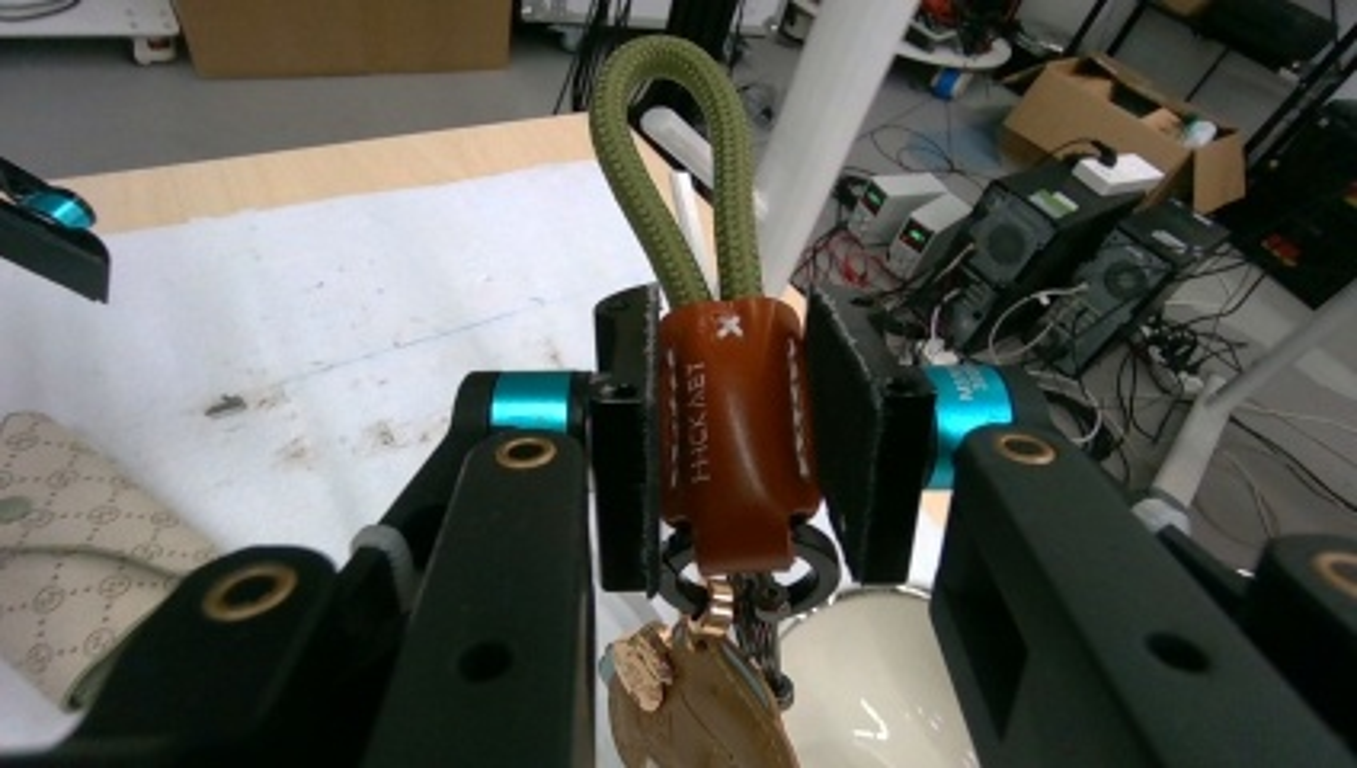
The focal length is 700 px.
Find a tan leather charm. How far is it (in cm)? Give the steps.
Pixel: (737, 456)
Endpoints: (729, 303), (745, 571)
Span in the image = √((745 − 729)² + (571 − 303)²) = 268 px
Actual span ≈ 3.9 cm
Distance from the camera = focal length × actual span / span in the image = 700 × 3.9 / 268 = 10.2 cm
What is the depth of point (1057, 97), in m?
2.06
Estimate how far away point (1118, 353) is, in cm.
162.7
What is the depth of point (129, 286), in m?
0.35
